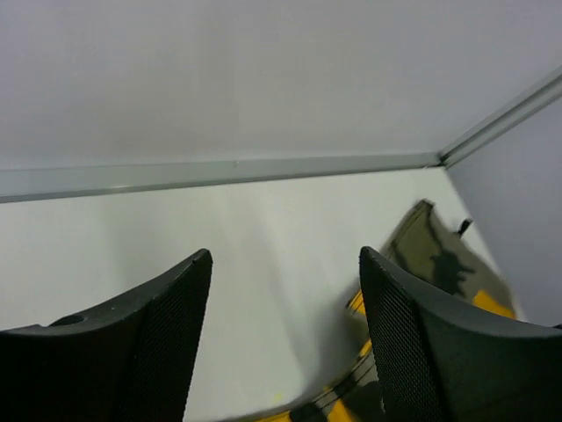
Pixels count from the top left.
Depth to the spot at [34, 74], please.
=> 19.2 centimetres.
What's the front-to-back distance from the spot at [414, 377] to the spot at [285, 221], relative to the camera?
=> 25.6 centimetres.
The spot at [188, 172]: more than 76 centimetres from the lens or not? Answer yes or no.
=> No.
Which is nearer to us in this shot, the spot at [111, 244] or the spot at [139, 172]?
=> The spot at [111, 244].
Quick one: depth of the spot at [331, 60]?
=> 27.1 centimetres.
